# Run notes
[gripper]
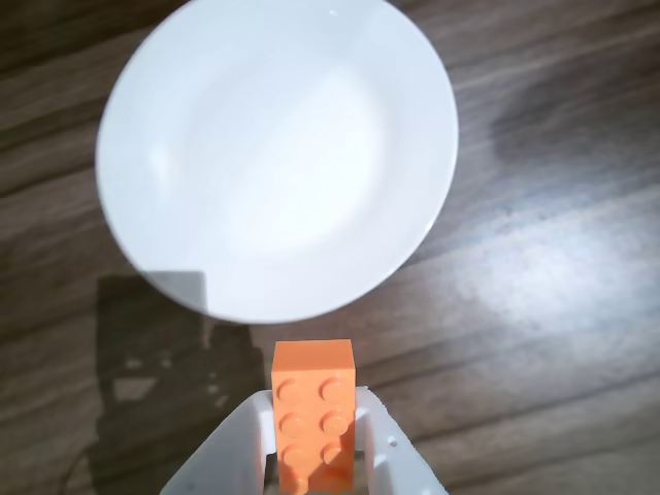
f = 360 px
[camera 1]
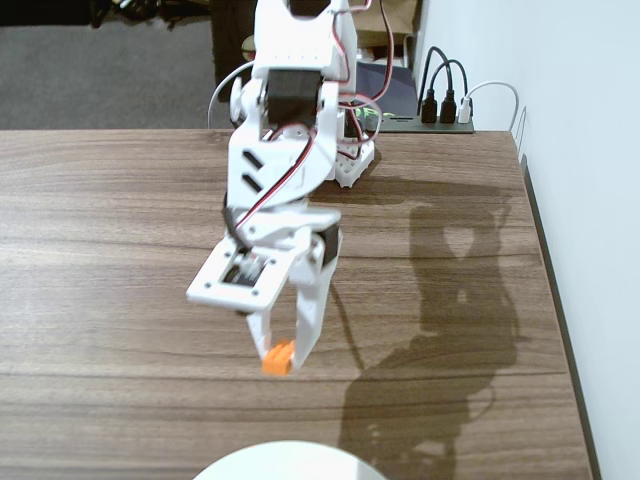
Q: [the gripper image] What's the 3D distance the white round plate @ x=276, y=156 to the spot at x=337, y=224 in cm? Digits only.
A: 5.7
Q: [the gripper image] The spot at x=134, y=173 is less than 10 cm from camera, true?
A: No.
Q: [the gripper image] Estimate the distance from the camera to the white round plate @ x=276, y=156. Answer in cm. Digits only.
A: 20.6
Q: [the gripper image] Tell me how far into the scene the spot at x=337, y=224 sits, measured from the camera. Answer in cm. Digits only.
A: 18.6
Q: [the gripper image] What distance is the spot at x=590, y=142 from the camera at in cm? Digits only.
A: 18.7
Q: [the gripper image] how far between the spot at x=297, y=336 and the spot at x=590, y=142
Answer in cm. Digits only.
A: 18.5
